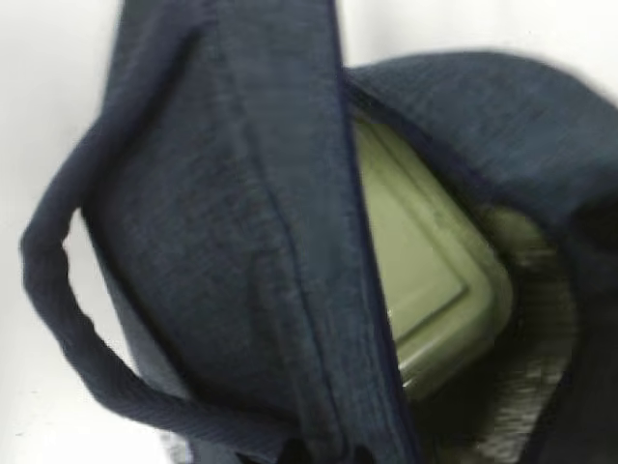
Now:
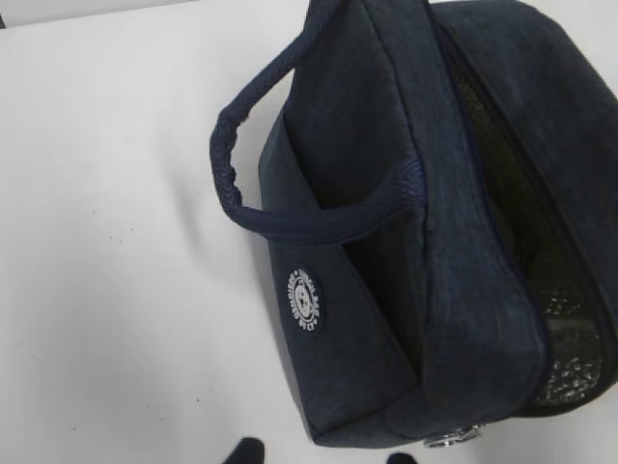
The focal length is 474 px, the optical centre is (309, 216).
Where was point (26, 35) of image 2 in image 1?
out of view
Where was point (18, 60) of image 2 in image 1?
out of view
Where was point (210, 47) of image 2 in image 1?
out of view
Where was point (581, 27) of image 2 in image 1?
out of view
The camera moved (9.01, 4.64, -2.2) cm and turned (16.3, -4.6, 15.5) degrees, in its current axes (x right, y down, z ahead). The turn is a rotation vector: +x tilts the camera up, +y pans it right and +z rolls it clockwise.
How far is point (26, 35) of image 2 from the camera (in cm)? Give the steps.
Same point in image 1: out of view, so can't triangulate
Depth: about 25.4 cm
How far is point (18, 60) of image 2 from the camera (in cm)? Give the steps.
Same point in image 1: out of view, so can't triangulate
Depth: about 24.6 cm
